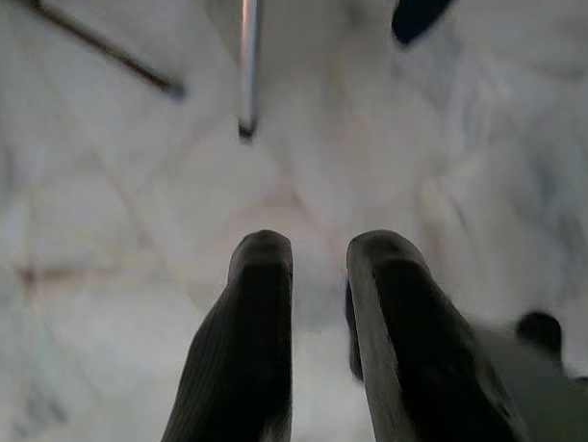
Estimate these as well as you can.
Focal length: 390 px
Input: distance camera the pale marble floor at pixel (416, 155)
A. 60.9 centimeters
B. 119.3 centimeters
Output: A
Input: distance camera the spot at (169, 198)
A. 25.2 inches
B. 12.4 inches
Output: A
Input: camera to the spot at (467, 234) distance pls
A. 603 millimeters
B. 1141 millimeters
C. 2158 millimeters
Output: A
